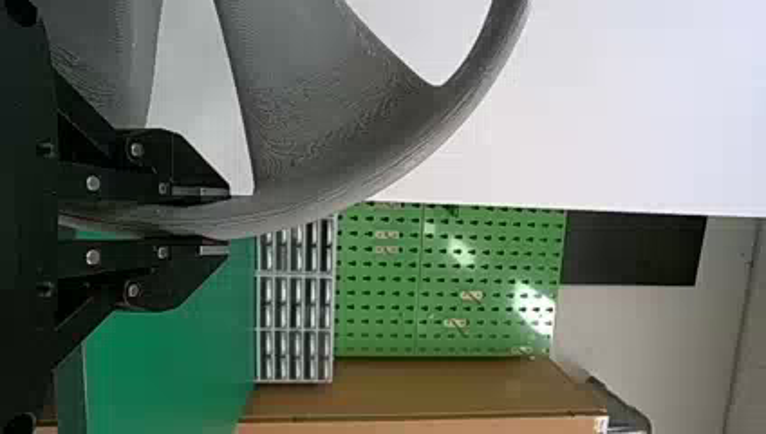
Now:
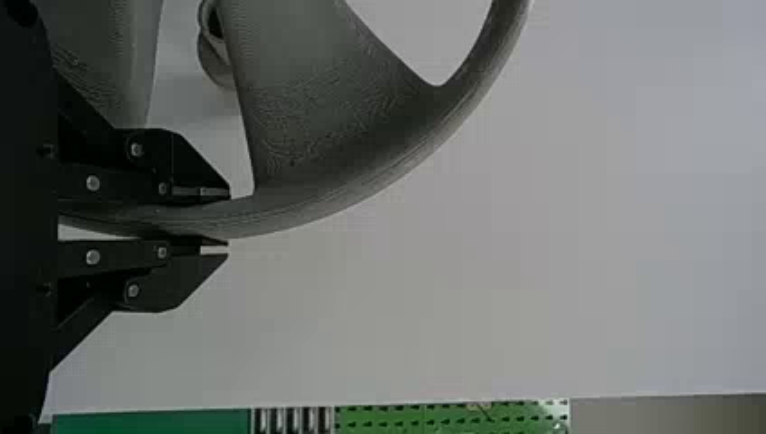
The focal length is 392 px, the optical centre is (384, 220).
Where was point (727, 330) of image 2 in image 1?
[716, 153]
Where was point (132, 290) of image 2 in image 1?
on the gripper
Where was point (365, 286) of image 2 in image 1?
hidden
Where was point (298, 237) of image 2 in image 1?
hidden
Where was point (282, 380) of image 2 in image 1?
hidden
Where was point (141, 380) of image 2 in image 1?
hidden
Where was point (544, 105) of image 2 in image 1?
out of view
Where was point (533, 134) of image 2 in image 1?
out of view
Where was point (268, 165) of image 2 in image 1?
on the gripper
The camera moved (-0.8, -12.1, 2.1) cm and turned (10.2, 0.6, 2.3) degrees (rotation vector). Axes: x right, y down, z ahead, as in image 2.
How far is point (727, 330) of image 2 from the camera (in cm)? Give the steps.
Same point in image 1: (716, 153)
Lens distortion: small
Without the rotation = (716, 153) rotated by (-10.2, -0.6, -2.3) degrees = (702, 211)
Shift in y = 211 − 330 = -119 px
Pixels from centre = 211 − 220 = -9 px
Depth = (focal length × move down − pixels from centre × move ahead) / shift = (392 × (-12.1) − (-9) × 2.1) / (-119) = (-4743.2 − (-18.9)) / (-119) = -4724.3 / (-119) = 39.7 cm
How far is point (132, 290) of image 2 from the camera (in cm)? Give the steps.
Same point in image 1: it moves with the camera, so can't triangulate
Depth ≈ 11.2 cm
